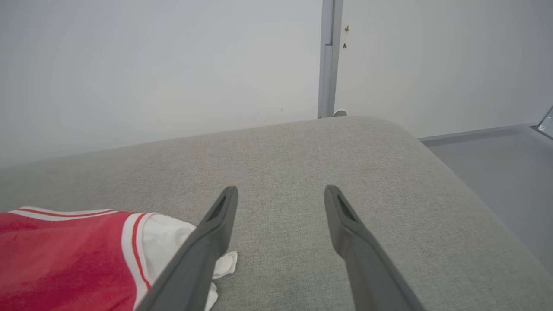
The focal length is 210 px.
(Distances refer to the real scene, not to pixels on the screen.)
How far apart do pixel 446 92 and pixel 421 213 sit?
0.641 m

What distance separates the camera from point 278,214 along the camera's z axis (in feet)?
0.832

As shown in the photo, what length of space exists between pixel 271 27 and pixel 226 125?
0.261 meters

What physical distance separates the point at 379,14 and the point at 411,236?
527 millimetres

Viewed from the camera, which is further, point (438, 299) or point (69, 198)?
point (69, 198)

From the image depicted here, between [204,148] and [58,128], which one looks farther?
[58,128]

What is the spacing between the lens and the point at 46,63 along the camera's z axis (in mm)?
416

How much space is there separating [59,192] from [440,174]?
21.96 inches

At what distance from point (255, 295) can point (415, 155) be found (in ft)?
0.983

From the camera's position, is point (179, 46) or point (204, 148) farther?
point (179, 46)

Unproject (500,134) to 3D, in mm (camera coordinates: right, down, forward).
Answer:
(866, -78, 781)

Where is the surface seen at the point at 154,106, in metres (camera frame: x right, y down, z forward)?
(-0.292, -0.118, 0.513)

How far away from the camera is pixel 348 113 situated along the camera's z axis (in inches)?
26.38

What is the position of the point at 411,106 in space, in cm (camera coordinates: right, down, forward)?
(44.7, -15.7, 69.2)

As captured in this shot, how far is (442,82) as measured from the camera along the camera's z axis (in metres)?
0.654

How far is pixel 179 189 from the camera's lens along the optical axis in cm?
29.3

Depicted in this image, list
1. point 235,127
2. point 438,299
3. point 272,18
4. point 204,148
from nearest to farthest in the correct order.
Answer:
point 438,299 < point 204,148 < point 272,18 < point 235,127

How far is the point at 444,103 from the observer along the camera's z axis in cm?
70.5

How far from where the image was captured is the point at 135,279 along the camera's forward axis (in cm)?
18.4

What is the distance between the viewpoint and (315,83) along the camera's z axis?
0.548 metres

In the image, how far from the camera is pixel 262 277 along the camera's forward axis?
0.205 metres

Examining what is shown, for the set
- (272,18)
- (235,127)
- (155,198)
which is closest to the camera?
(155,198)

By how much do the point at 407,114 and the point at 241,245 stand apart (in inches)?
28.26
